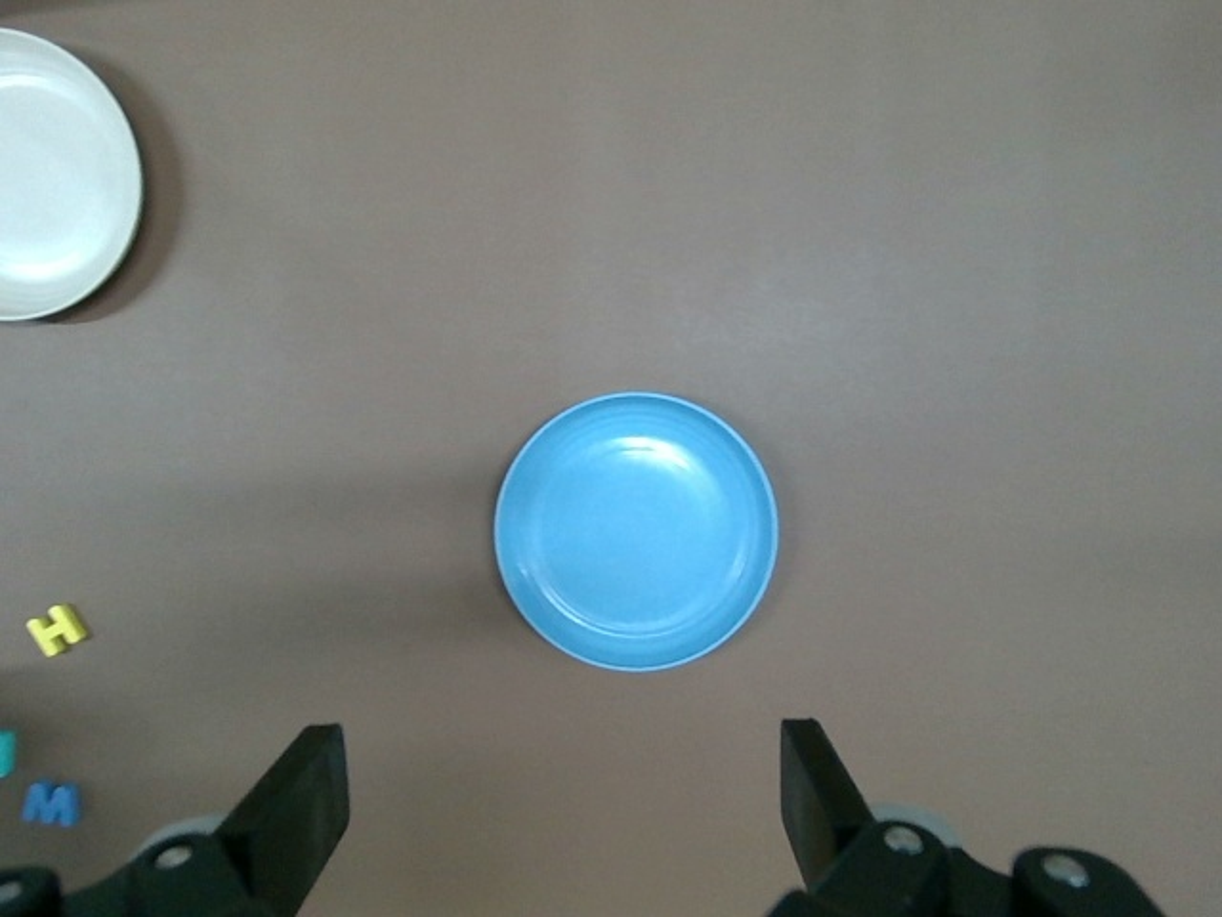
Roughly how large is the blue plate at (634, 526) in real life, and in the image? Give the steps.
Actual size ≈ 19.7 cm
Opposite edges: (495, 532), (776, 532)
Size in the image = 776 − 495 = 281 px
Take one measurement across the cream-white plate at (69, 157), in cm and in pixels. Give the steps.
Actual size ≈ 17.0 cm
Opposite edges: (71, 56), (71, 304)
Size in the image = 304 − 56 = 248 px
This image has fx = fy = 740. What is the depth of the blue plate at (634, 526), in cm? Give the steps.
Distance from the camera = focal length × actual size ÷ size in the image = 740 × 19.7 ÷ 281 = 51.9 cm
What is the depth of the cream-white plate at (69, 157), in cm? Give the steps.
Distance from the camera = focal length × actual size ÷ size in the image = 740 × 17.0 ÷ 248 = 50.7 cm
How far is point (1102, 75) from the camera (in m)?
0.505
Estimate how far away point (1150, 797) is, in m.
0.544
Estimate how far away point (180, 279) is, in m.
0.538
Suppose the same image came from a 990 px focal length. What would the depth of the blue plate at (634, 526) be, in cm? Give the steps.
Distance from the camera = focal length × actual size ÷ size in the image = 990 × 19.7 ÷ 281 = 69.4 cm
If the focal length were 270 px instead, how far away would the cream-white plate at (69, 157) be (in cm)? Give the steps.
Distance from the camera = focal length × actual size ÷ size in the image = 270 × 17.0 ÷ 248 = 18.5 cm
